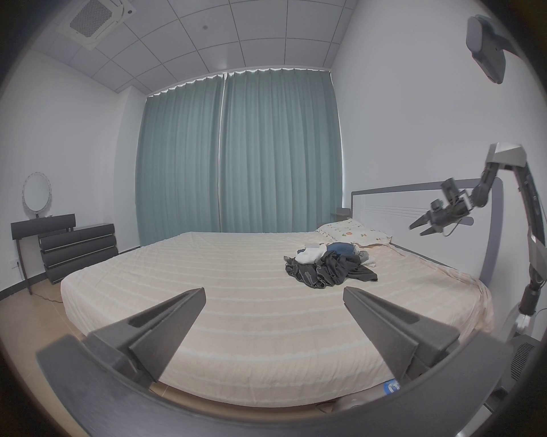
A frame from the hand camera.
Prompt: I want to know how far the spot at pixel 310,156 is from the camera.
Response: The camera is 185.8 cm from the spot at pixel 310,156.

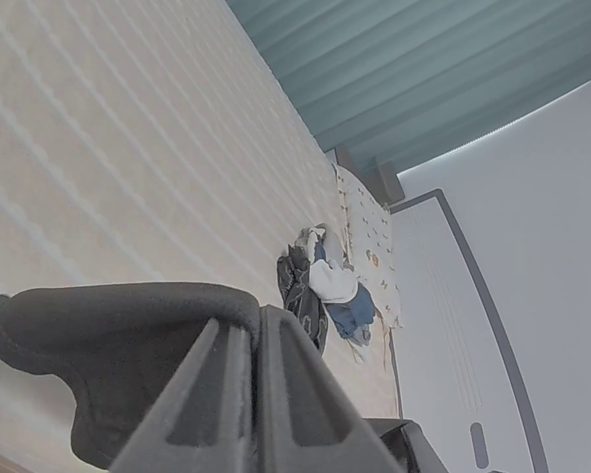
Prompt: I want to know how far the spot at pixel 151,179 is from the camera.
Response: The camera is 49.0 cm from the spot at pixel 151,179.

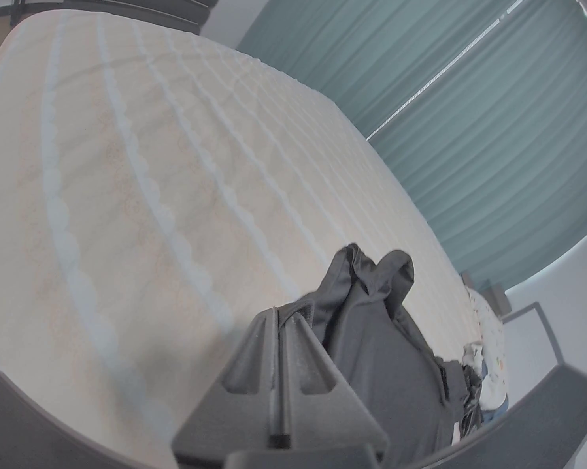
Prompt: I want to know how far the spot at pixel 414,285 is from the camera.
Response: The camera is 44.6 cm from the spot at pixel 414,285.

